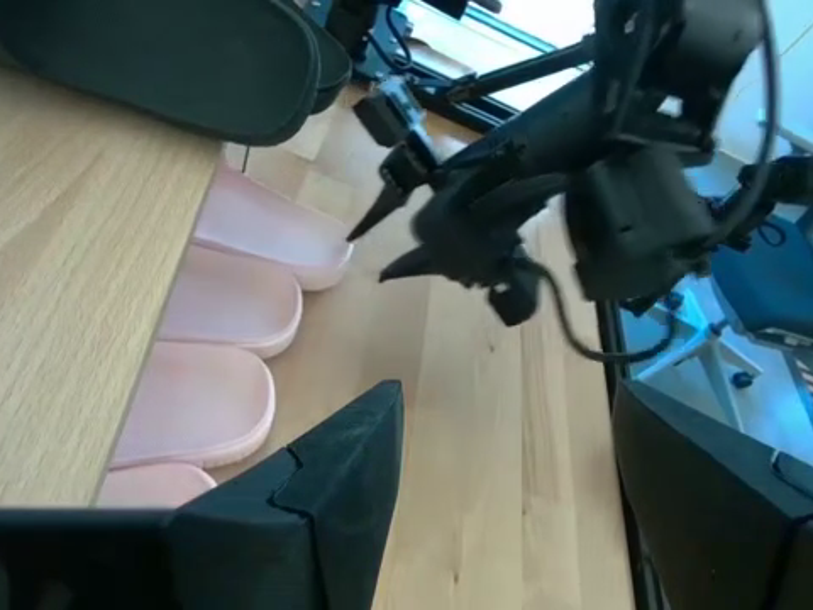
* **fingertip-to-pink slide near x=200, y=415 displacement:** 16 centimeters left, 12 centimeters down, 19 centimeters forward
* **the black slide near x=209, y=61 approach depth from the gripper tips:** 20 centimeters
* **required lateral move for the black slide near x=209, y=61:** left
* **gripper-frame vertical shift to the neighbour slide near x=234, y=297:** 7 centimeters down
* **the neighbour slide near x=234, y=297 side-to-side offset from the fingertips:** 16 centimeters left
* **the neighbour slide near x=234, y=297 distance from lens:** 39 centimeters
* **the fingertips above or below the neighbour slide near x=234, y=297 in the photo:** below
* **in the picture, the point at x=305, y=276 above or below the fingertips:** above
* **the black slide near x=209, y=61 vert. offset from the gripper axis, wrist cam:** 8 centimeters up
